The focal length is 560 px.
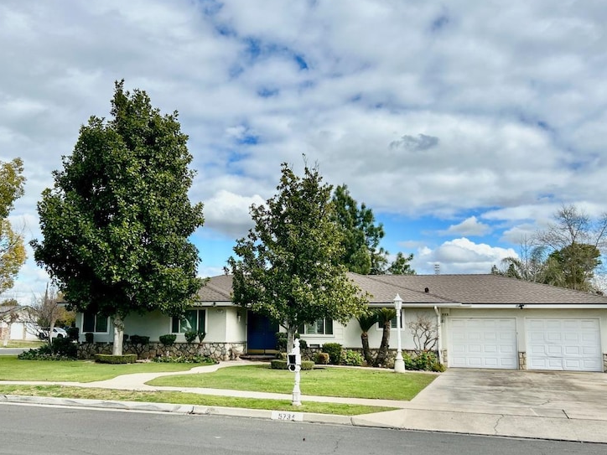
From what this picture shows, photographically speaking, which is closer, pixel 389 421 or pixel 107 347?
pixel 389 421

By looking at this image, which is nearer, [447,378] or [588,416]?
[588,416]

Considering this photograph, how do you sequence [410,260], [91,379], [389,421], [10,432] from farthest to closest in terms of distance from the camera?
1. [410,260]
2. [91,379]
3. [389,421]
4. [10,432]

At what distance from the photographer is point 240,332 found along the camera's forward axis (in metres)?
28.5

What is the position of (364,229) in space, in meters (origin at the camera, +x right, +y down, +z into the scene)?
(4.81, 0.14, 45.09)

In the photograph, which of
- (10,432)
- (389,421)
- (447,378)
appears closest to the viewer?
(10,432)

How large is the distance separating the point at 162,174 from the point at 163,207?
4.72 ft

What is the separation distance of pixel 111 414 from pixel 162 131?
15.9 metres

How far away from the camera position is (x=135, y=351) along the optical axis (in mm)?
26711

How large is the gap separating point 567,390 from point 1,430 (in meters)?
15.5

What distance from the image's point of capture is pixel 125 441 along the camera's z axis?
878 centimetres

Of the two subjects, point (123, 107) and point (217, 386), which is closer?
point (217, 386)

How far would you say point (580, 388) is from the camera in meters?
18.0

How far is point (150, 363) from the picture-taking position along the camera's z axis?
77.2ft

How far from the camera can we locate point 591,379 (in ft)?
70.5

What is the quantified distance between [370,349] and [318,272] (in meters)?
5.45

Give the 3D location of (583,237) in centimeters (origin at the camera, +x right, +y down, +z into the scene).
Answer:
(2126, 77, 4418)

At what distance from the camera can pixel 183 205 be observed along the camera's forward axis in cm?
2508

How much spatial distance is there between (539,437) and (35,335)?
60.7m

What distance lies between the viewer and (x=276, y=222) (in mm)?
23337

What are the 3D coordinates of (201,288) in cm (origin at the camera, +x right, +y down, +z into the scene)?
(-510, 306, 2759)

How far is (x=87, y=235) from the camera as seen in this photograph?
2266 centimetres

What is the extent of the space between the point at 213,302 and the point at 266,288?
4548 mm
